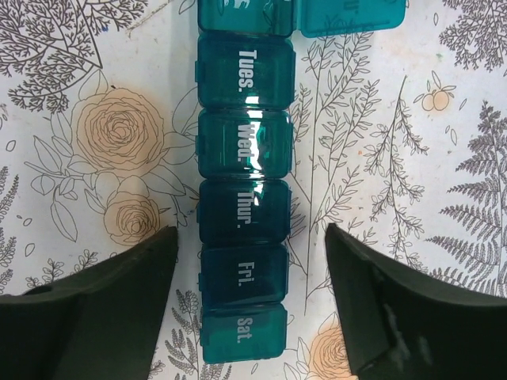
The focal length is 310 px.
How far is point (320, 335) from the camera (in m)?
0.177
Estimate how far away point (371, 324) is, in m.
0.092
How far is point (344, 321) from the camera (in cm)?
12.0
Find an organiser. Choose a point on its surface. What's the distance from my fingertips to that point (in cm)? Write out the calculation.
Where the fingertips would meet: pixel (250, 233), depth ≈ 14.9 cm
Organiser: pixel (240, 142), depth ≈ 12.7 cm
Ahead = object depth - fingertip depth = 12.7 - 14.9 = -2.2 cm
Right of the fingertips ≈ -0.4 cm
Down from the fingertips ≈ -4.0 cm
Total distance = √(ahead² + right² + down²) = √((-2.2)² + (-0.4)² + (-4.0)²) = 4.6 cm
